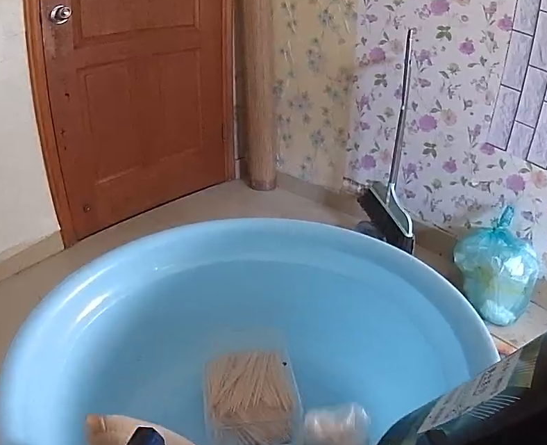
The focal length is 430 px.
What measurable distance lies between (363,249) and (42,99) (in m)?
1.413

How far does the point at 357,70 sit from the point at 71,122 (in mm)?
1051

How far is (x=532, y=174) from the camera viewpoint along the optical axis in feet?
3.852

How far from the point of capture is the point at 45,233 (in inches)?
57.67

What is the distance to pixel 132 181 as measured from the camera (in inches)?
66.73

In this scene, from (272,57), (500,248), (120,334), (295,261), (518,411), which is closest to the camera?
(518,411)

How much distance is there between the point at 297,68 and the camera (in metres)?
1.718

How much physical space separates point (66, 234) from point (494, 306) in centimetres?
153.6

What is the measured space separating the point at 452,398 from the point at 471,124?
4.445 feet

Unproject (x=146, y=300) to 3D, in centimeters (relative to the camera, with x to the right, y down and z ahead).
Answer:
(-8.6, 5.0, 27.4)

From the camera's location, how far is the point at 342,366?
0.904ft

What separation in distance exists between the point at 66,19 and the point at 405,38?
3.766 ft

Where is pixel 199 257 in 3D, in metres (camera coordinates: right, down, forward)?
(-0.052, 0.024, 0.296)

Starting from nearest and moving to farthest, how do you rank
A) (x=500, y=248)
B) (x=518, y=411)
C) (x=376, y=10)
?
(x=518, y=411)
(x=500, y=248)
(x=376, y=10)

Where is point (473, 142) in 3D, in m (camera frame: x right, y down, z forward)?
(0.647, -0.294, 1.294)

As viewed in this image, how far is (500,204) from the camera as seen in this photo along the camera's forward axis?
1283mm

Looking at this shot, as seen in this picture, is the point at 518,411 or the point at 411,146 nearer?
the point at 518,411

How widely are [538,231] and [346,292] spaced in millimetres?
1229

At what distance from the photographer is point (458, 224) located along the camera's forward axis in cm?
142.3

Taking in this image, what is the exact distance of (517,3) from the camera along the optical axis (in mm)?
1025

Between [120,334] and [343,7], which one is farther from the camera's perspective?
[343,7]

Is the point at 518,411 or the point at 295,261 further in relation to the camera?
the point at 295,261

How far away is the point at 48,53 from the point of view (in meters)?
1.254
